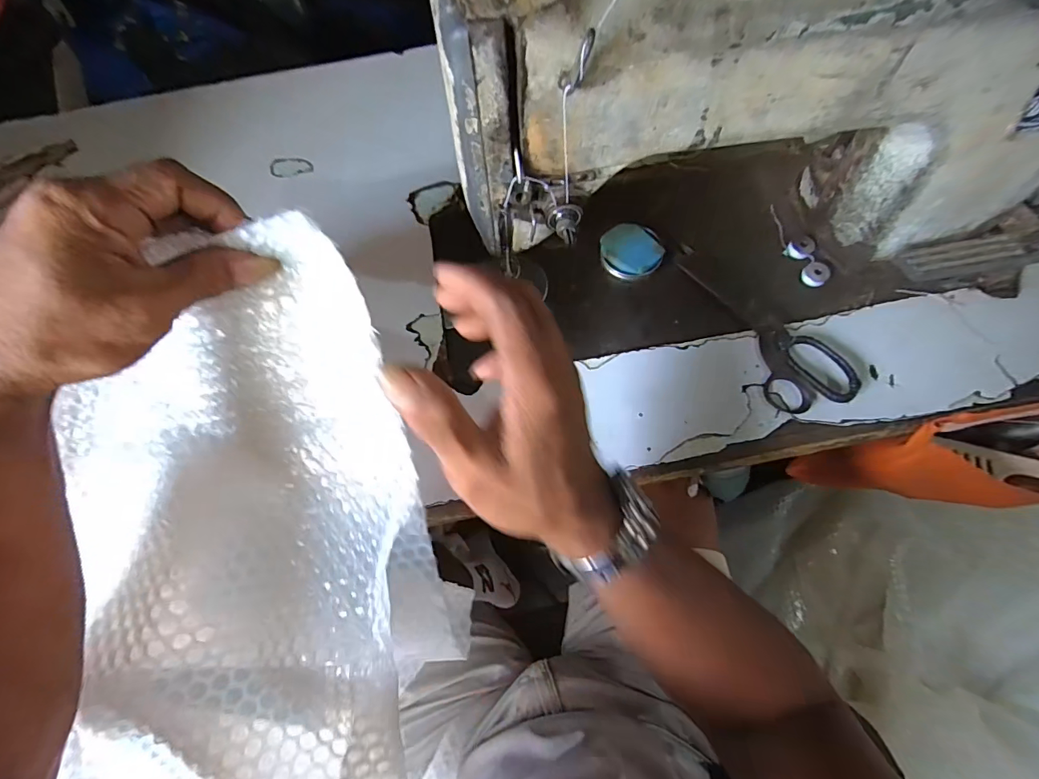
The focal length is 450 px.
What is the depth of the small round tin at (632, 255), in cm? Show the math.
Edge pixels: (599, 251), (666, 251)
Physical size ≈ 6.1 cm
Size in pixels = 666 − 599 = 67 px
Distance from the camera = focal length × physical size ÷ size in pixels = 450 × 6.1 ÷ 67 = 41.0 cm
